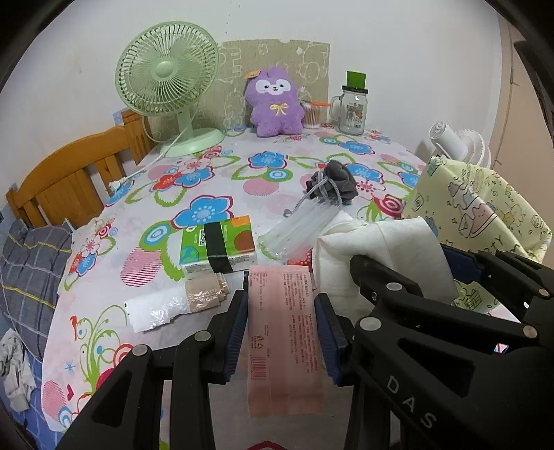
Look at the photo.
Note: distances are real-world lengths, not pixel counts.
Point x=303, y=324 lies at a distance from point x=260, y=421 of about 3 in.
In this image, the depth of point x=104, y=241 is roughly 9 in.
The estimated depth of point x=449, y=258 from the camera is 4 in.
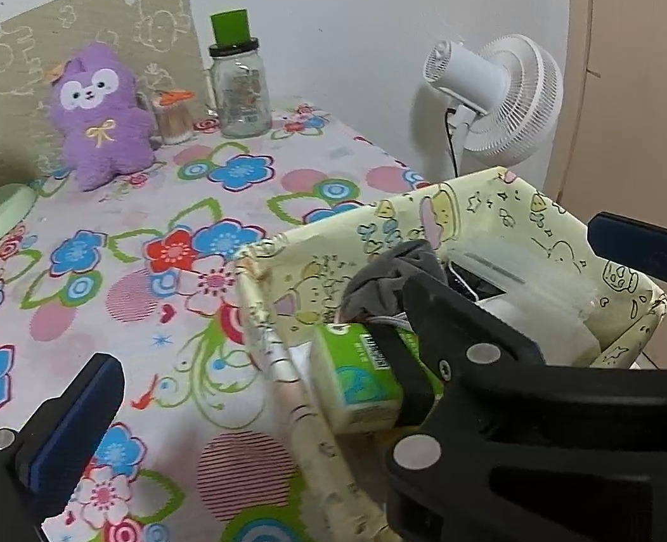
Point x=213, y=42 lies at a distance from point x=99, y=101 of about 9 in.
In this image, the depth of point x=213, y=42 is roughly 22 in.
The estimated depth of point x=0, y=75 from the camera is 15 in.
